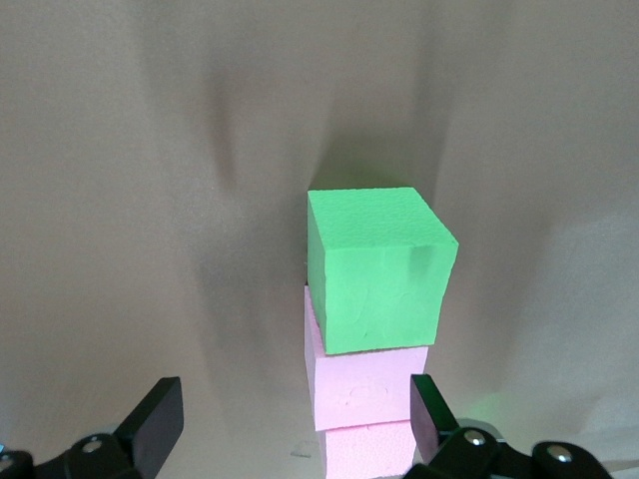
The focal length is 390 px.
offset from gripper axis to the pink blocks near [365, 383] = Right 0.03 meters; down 0.02 meters.
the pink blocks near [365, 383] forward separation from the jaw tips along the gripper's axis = 0.03 meters.
